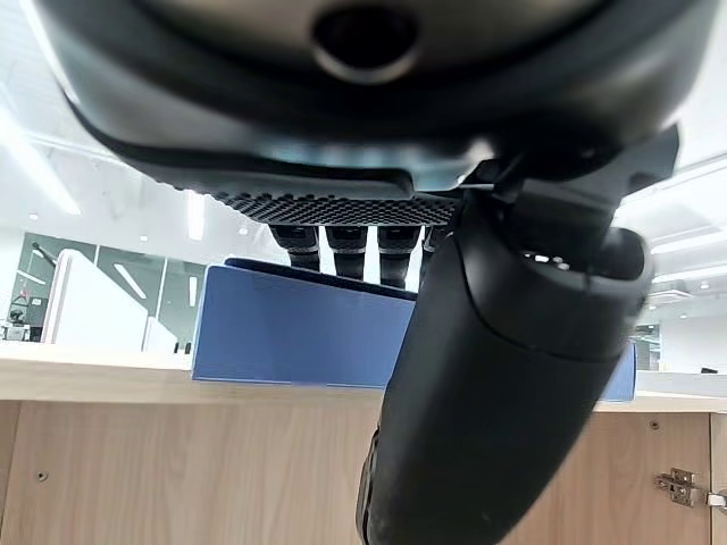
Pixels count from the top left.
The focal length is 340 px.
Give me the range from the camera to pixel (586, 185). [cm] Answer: 5.0 cm
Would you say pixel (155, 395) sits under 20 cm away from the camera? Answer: yes
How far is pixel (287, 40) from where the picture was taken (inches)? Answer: 1.6 in
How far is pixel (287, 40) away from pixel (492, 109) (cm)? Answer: 2.7 cm
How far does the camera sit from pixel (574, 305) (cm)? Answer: 5.2 cm
